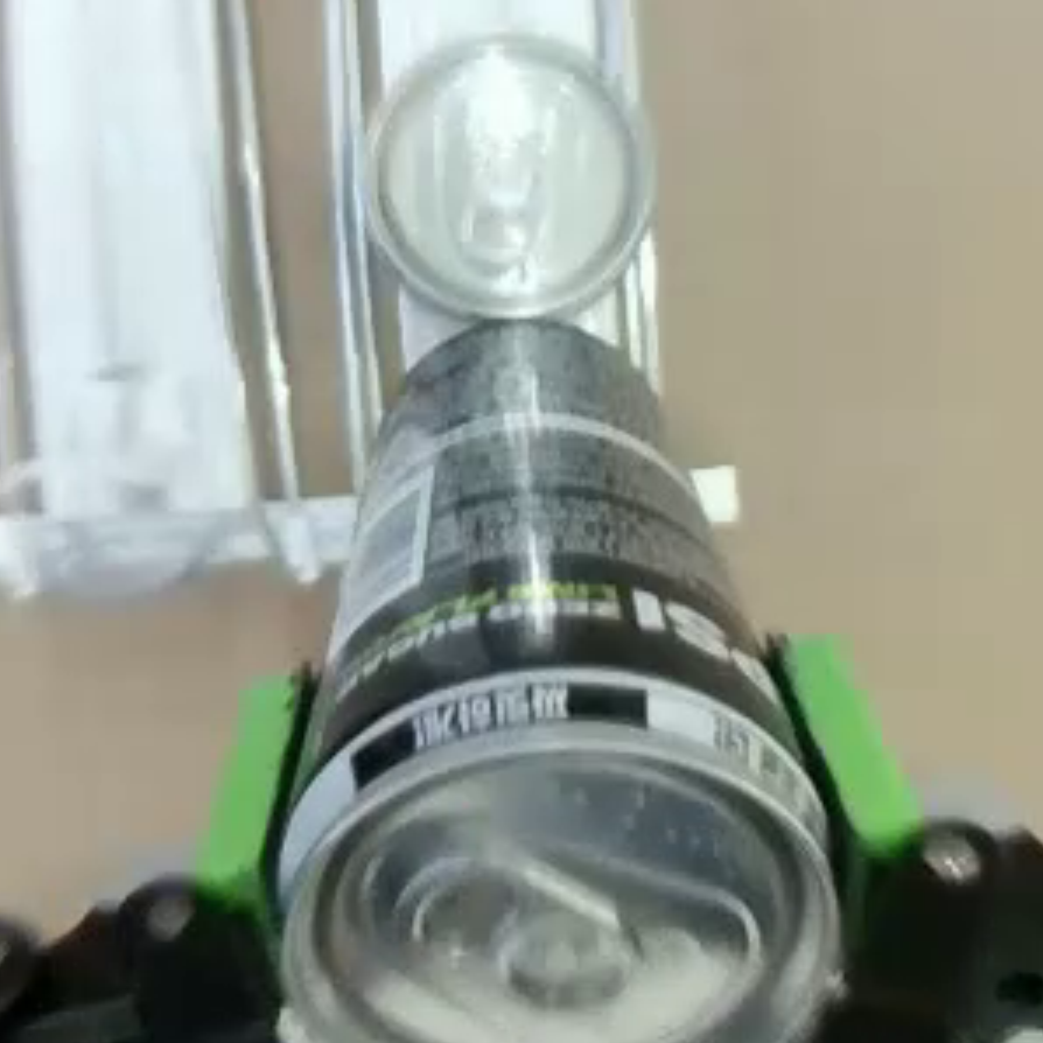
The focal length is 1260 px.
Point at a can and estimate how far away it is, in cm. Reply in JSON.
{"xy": [554, 873], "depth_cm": 10.7}
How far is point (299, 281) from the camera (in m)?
0.380
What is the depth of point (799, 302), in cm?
38.6
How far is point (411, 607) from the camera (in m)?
0.130
